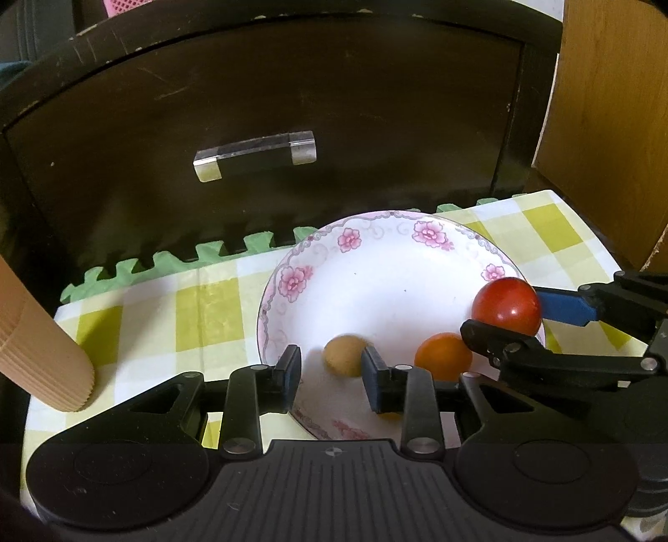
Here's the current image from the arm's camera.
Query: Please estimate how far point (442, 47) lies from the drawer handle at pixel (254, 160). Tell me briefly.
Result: It comes to 0.167m.
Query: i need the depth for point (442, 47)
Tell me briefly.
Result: Depth: 0.174m.
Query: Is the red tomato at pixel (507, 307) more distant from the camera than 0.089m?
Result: Yep.
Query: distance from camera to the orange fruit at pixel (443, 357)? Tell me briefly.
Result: 0.167m or so.
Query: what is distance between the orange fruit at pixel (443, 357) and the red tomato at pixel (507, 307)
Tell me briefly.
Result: Just about 0.046m.
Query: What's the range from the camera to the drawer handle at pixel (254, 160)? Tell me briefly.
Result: Around 0.207m.
